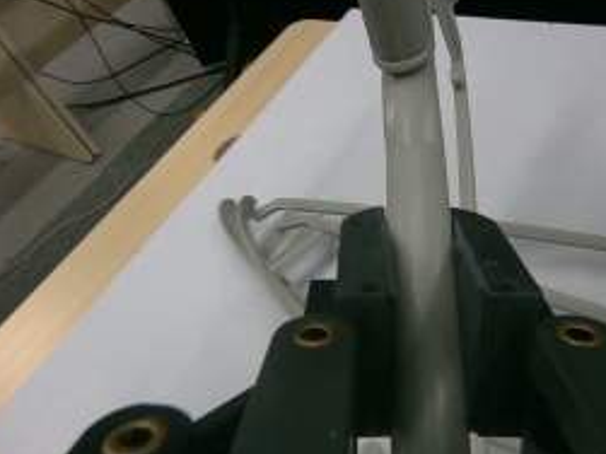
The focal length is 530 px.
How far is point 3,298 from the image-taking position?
4.897ft

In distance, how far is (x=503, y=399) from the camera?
0.251ft

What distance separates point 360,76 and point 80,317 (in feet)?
1.14

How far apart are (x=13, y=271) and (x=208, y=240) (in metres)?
1.30

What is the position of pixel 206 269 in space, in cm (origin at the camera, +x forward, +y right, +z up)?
(44.7, -7.8, -3.5)

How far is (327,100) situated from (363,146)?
0.284ft

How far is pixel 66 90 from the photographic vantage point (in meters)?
2.04

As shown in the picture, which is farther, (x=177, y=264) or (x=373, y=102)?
(x=373, y=102)

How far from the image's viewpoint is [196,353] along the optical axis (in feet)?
1.31

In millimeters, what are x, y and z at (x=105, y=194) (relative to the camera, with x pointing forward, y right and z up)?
(1643, -580, 98)

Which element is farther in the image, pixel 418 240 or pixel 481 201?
pixel 481 201

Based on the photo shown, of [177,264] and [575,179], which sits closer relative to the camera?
[575,179]

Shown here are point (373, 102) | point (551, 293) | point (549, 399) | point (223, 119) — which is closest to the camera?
point (549, 399)

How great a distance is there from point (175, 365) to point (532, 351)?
361mm

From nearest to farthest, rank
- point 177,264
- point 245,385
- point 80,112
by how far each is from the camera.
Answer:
point 245,385
point 177,264
point 80,112

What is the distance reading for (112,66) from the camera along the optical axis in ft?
6.90

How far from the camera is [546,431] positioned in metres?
0.07

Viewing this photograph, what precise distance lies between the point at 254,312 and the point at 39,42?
55.72 inches

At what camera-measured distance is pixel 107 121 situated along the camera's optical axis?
1.89m

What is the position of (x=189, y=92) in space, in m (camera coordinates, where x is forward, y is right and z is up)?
(1.852, -0.382, 0.460)

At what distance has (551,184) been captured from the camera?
390 mm

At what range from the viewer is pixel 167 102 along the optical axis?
1854 mm

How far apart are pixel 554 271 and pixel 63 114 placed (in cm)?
159.7
